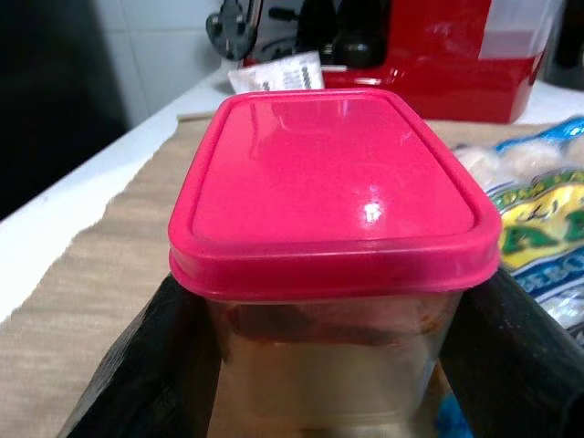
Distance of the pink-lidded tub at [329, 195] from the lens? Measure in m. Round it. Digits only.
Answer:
0.08
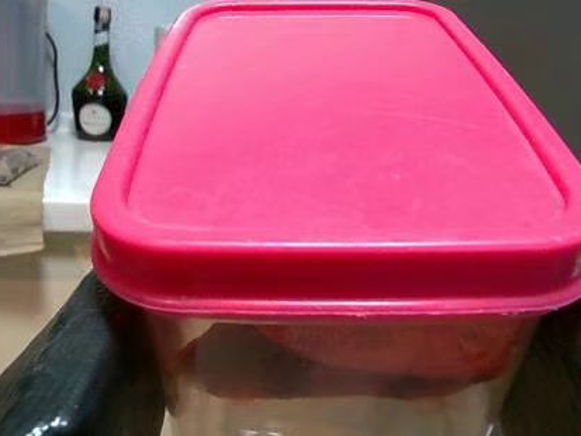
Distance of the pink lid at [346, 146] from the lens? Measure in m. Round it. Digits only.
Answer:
0.08
